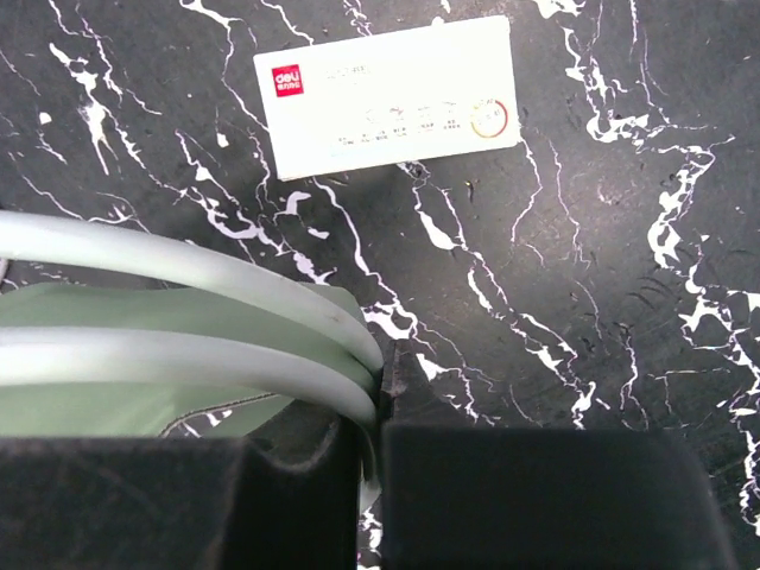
What length does the small white box have?
1. 7.5 inches
2. 4.4 inches
-> 2
